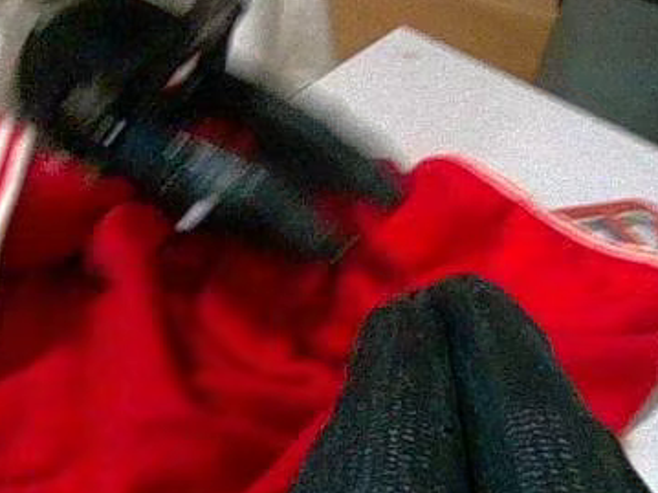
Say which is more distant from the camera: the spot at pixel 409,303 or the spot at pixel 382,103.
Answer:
the spot at pixel 382,103
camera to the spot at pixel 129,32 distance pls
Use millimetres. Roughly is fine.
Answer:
216mm
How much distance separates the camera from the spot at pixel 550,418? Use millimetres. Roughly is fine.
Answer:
65mm
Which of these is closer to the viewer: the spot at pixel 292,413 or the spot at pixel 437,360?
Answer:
the spot at pixel 437,360
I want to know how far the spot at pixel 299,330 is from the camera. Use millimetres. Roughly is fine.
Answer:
215mm
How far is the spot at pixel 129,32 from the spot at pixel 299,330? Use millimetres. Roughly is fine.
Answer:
99mm
